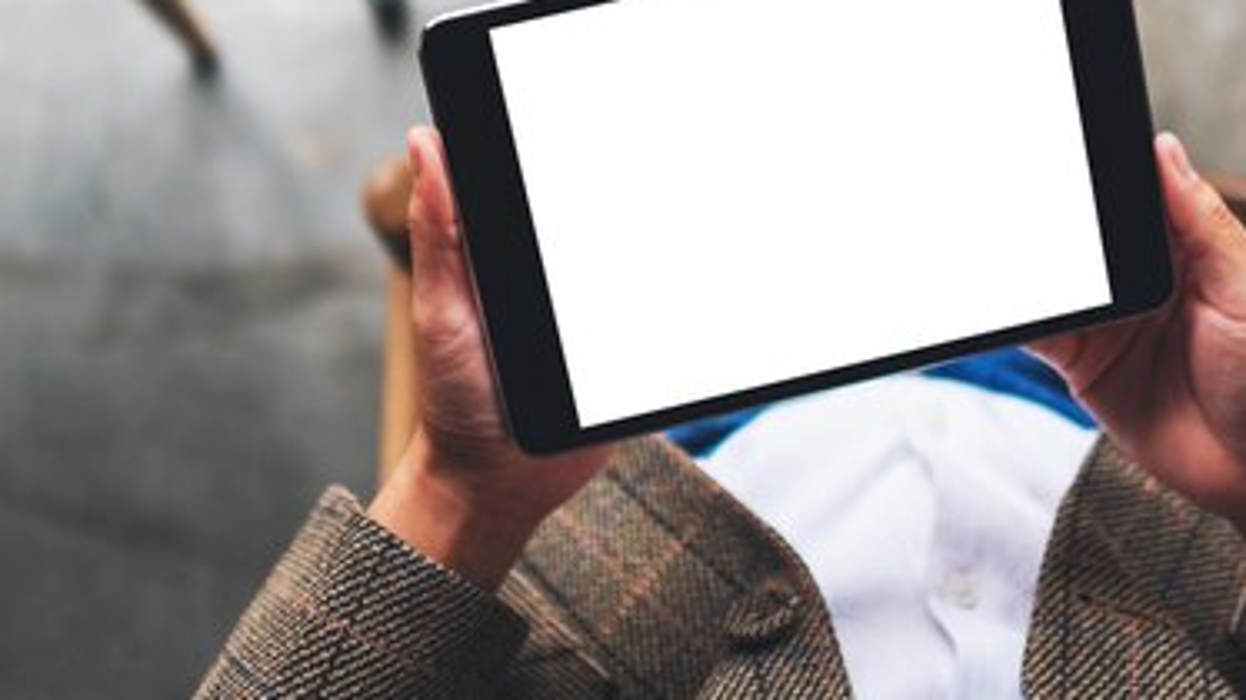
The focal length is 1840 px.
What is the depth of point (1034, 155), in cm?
54.3
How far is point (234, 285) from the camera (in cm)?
91.6
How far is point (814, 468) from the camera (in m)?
0.62
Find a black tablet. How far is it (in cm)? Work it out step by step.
Position in the image: (801, 158)
Edge pixels: (468, 245), (1141, 71)
Apparent size = sqrt((1141 - 468)^2 + (245 - 71)^2) = 695 px
True size ≈ 20.3 cm
Depth = focal length * true size / apparent size = 1840 * 20.3 / 695 = 53.7 cm
